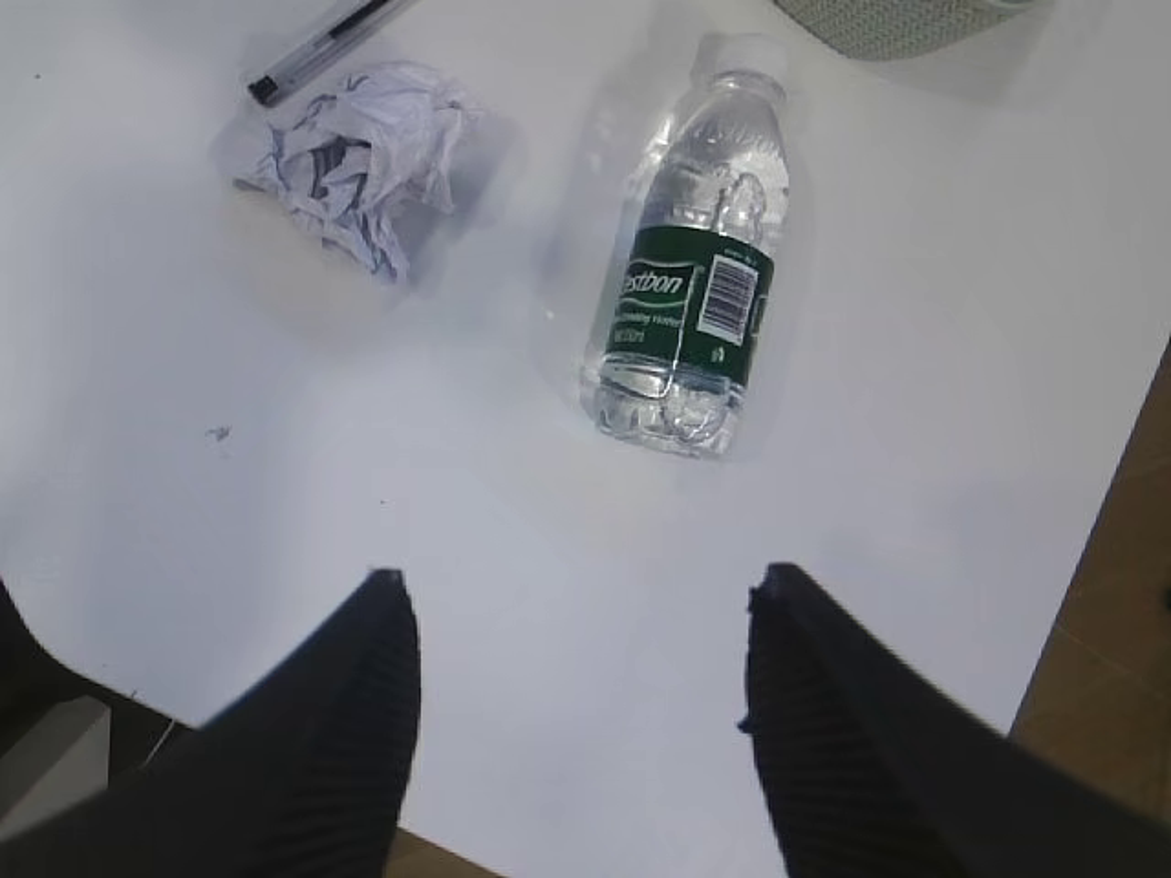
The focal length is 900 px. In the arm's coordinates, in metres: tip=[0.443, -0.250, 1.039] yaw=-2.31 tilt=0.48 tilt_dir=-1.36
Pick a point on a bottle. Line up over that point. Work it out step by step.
Bottle: at (665, 392)
Spot straight below the gripper: (386, 447)
Error right in the image ≈ 0.100 m
Error up in the image ≈ 0.022 m
Image right, in the arm's axes = (cos(yaw), sin(yaw)) = (cos(-2.31), sin(-2.31)) = (-0.674, -0.739)
Image up, in the arm's axes = (-sin(yaw), cos(yaw)) = (0.739, -0.674)
Move = error right × image right + error up × image up = 0.100 × (-0.674, -0.739) + 0.022 × (0.739, -0.674) = (-0.051, -0.089) m
Goal = tip + move = (0.443, -0.250) + (-0.051, -0.089) = (0.392, -0.339) m
Distance to move = √((-0.051)² + (-0.089)²) = 0.103 m
Already lined up (within 0.02 m)? 0.103 ≥ 0.02, so no
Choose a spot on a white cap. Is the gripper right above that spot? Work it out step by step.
White cap: at (725, 53)
Spot straight below the gripper: (386, 447)
Error right in the image ≈ 0.142 m
Error up in the image ≈ 0.165 m
Image right, in the arm's axes = (cos(yaw), sin(yaw)) = (cos(-2.31), sin(-2.31)) = (-0.674, -0.739)
Image up, in the arm's axes = (-sin(yaw), cos(yaw)) = (0.739, -0.674)
Move = error right × image right + error up × image up = 0.142 × (-0.674, -0.739) + 0.165 × (0.739, -0.674) = (0.026, -0.216) m
Goal = tip + move = (0.443, -0.250) + (0.026, -0.216) = (0.469, -0.466) m
Distance to move = √(0.026² + (-0.216)²) = 0.218 m
Lined up (within 0.02 m)? 0.218 ≥ 0.02, so no
